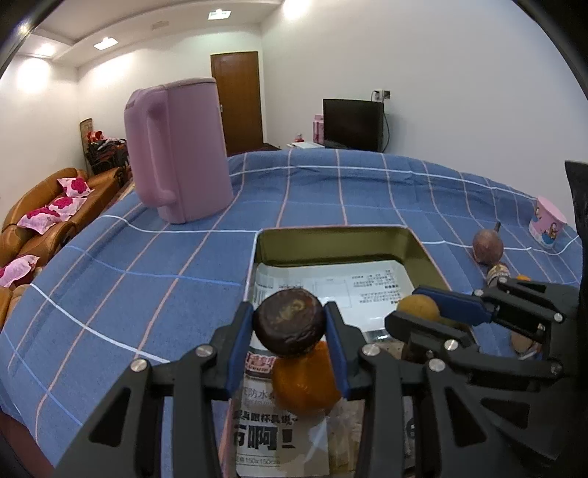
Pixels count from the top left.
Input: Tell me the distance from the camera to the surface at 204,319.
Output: 17.5 centimeters.
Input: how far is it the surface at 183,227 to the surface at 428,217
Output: 38.1 centimeters.
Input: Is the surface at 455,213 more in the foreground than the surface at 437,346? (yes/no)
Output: No.
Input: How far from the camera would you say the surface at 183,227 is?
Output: 30.6 centimeters.
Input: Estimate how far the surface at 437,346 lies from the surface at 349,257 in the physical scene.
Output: 14.6 centimeters.
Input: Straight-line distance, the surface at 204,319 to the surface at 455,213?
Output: 42.3 centimeters.
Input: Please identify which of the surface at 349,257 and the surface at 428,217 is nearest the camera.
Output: The surface at 349,257.
